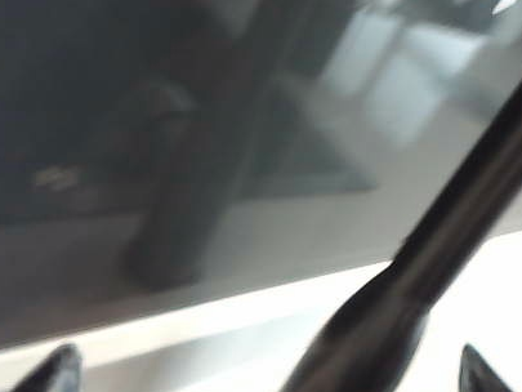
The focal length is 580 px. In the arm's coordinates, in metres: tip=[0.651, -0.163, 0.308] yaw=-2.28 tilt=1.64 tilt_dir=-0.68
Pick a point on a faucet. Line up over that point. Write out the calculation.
Faucet: at (521, 132)
Spot straight below the gripper: below the image
Gap right in the image ~ 0.068 m
Gap up in the image ~ 0.100 m
Image right, in the arm's axes = (cos(yaw), sin(yaw)) = (cos(-2.28), sin(-2.28)) = (-0.651, -0.759)
Image up, in the arm's axes = (-sin(yaw), cos(yaw)) = (0.759, -0.651)
Move = gap right * image right + gap up * image up = 0.068 * (-0.651, -0.759) + 0.100 * (0.759, -0.651) = (0.032, -0.117) m
Goal = tip + move = (0.651, -0.163) + (0.032, -0.117) = (0.683, -0.280) m
Distance to move = sqrt(0.032**2 + (-0.117)**2) = 0.121 m
Lined up before moving (within 0.02 m)? 0.121 >= 0.02, so no
